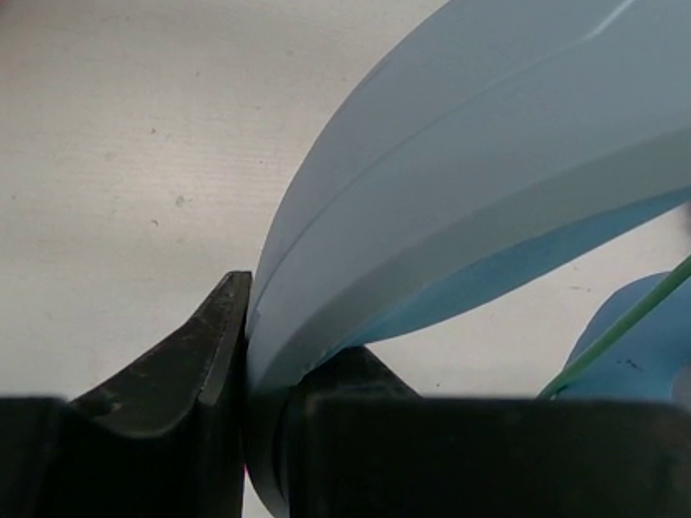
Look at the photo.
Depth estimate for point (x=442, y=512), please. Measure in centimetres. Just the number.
3.6
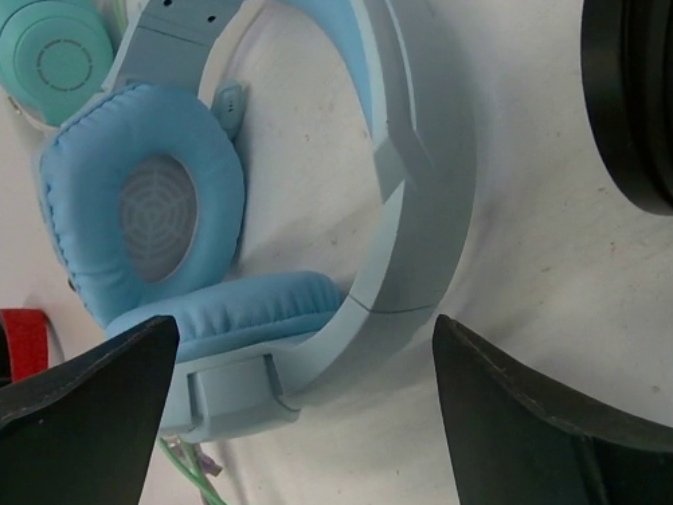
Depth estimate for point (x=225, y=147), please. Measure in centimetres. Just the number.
25.3
